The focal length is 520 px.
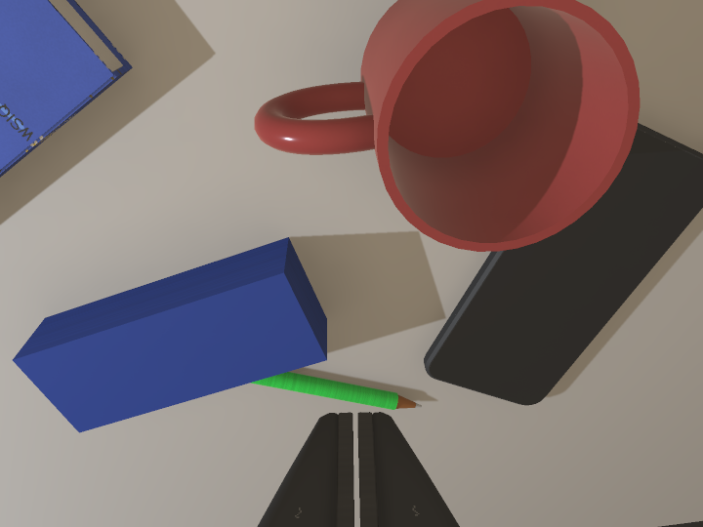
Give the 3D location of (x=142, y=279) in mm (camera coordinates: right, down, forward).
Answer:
(-100, 8, 247)

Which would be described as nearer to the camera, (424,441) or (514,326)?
(514,326)

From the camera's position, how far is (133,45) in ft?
0.636

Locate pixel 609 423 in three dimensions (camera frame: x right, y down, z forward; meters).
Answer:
(0.156, 0.096, 0.312)

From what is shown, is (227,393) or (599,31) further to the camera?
(227,393)

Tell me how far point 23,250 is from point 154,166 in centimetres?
7.7

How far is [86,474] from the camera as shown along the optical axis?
0.317 metres

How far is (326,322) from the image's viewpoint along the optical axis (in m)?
0.260

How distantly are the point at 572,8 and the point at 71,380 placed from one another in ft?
0.794

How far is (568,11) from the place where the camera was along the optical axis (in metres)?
0.122

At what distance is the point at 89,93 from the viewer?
0.184m

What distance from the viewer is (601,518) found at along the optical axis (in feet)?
1.190

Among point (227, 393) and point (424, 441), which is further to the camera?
point (424, 441)

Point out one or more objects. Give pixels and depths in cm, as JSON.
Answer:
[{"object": "phone", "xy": [568, 279], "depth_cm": 24.7}, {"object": "block", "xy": [179, 338], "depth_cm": 22.7}, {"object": "mug", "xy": [478, 116], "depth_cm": 20.9}, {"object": "pen", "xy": [338, 390], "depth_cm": 27.8}]

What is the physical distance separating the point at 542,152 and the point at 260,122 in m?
0.097

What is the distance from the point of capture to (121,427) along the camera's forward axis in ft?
0.977

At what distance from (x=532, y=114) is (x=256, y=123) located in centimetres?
10.6

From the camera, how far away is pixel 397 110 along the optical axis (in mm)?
206
